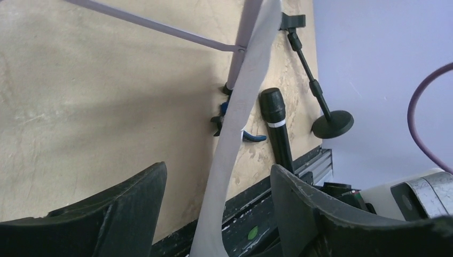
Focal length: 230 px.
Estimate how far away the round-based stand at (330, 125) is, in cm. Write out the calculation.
Actual size ≈ 10.5 cm
Endpoints: (314, 132), (352, 117)
Size in pixels = √((352 − 314)² + (132 − 117)²) = 41 px
Depth = focal length × actual size ÷ size in pixels = 230 × 10.5 ÷ 41 = 58.9 cm
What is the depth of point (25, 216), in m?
0.19
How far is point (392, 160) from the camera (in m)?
0.67
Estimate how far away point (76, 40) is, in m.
0.22
